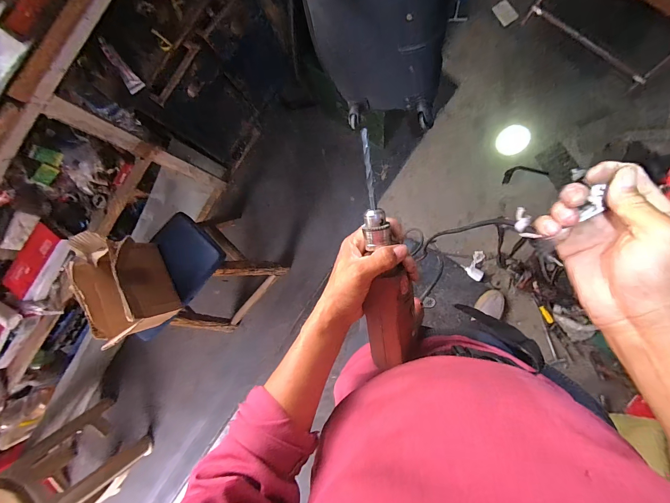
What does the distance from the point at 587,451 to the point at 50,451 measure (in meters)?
1.567

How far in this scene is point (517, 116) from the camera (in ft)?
3.752

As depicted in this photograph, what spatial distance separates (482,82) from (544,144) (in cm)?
32.6

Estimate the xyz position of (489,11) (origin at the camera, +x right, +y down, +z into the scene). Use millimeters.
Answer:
(569, -883, 1125)

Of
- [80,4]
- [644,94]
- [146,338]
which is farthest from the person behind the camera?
[644,94]

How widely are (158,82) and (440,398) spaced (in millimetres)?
940

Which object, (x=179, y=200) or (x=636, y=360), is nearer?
(x=636, y=360)

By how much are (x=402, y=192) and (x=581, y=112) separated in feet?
2.217

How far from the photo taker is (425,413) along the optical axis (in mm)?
253

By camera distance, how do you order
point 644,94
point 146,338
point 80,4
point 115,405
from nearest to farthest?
point 80,4
point 146,338
point 644,94
point 115,405

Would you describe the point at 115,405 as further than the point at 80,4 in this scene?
Yes

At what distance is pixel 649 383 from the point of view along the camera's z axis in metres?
0.239

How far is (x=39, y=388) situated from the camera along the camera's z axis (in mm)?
1080

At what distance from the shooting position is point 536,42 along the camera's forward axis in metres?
1.088

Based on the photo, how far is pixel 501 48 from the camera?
1.124 metres

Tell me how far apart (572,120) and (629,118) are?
0.634 ft

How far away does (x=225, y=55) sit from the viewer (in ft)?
2.835

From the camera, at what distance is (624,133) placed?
3.614 feet

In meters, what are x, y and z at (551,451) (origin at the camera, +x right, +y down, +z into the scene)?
(0.142, 0.131, 0.200)

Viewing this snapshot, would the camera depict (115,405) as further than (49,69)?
Yes

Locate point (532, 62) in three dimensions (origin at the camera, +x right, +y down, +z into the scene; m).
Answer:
(0.712, -0.681, 1.100)

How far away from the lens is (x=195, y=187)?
113.7 centimetres

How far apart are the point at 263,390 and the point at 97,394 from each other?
1385mm
